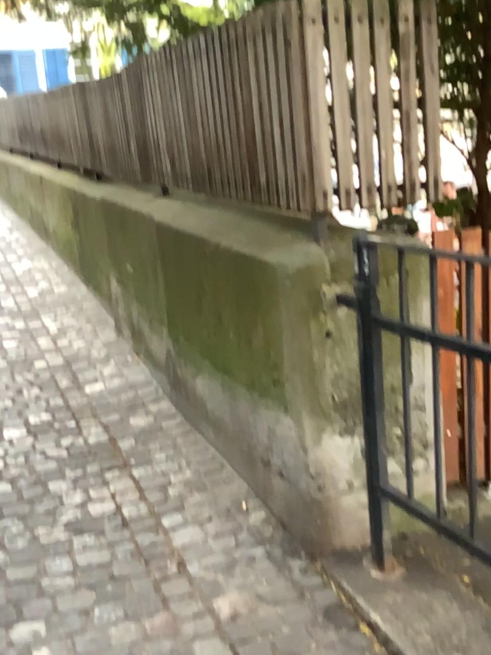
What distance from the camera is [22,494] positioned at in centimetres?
310

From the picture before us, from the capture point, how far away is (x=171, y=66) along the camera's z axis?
3516 mm

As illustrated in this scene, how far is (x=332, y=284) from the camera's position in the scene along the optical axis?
2.45m

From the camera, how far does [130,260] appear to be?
4333mm

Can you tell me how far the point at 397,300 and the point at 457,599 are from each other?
0.83 m

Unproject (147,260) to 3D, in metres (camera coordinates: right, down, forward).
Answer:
(-0.45, -0.31, 3.94)

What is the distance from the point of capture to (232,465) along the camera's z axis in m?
3.17

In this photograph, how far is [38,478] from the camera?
3226 millimetres

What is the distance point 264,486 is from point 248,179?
104cm

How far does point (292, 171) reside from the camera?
2.51m

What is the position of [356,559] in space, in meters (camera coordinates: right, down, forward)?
(0.33, 0.70, 2.54)

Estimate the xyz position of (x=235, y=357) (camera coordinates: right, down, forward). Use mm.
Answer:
(-33, 101, 2897)

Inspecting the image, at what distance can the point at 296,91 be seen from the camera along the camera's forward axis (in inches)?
95.3

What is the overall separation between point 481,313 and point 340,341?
1.34ft

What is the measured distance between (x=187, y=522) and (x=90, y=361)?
196cm

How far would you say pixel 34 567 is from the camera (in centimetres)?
262
